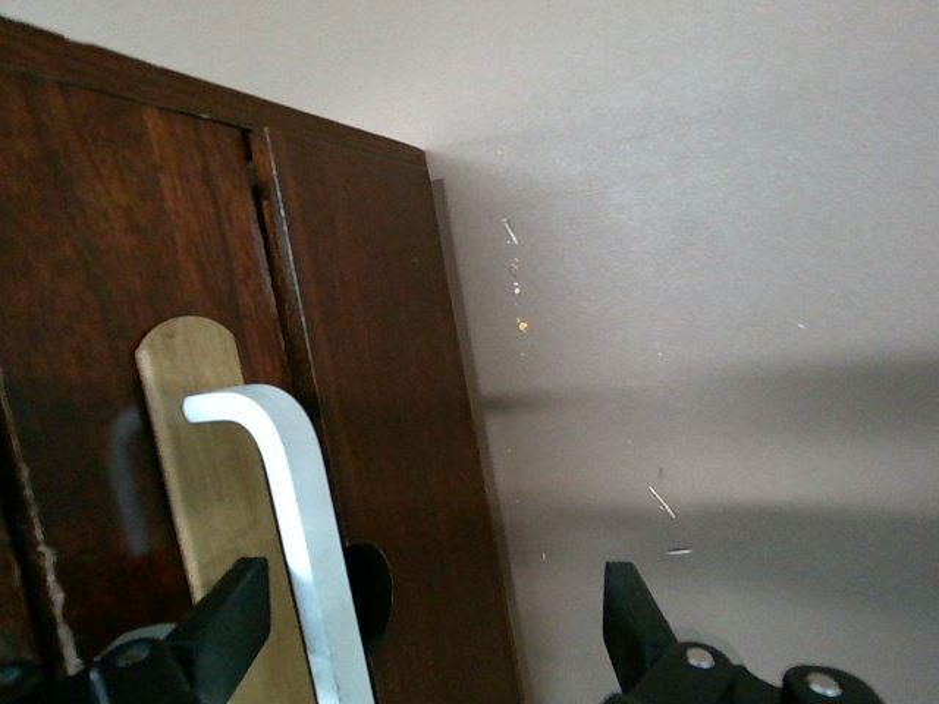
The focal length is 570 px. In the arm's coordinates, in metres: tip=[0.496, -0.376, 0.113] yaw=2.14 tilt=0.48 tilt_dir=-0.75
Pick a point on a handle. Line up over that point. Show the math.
Handle: at (301, 530)
Where the gripper would land: (567, 439)
Offset right in the image: about -0.019 m
Offset up in the image: about 0.026 m, after correcting for the viewing angle (in raw pixels, the point is below the landing spot)
Image right, in the arm's axes = (cos(yaw), sin(yaw)) = (cos(2.14), sin(2.14)) = (-0.539, 0.842)
Image up, in the arm's axes = (-sin(yaw), cos(yaw)) = (-0.842, -0.539)
Move = offset right * image right + offset up * image up = -0.019 * (-0.539, 0.842) + 0.026 * (-0.842, -0.539) = (-0.012, -0.030) m
New position = tip + move = (0.496, -0.376) + (-0.012, -0.030) = (0.484, -0.406) m
Distance to move = sqrt((-0.012)^2 + (-0.030)^2) = 0.032 m
Lined up before moving (within 0.02 m)? 0.032 >= 0.02, so no
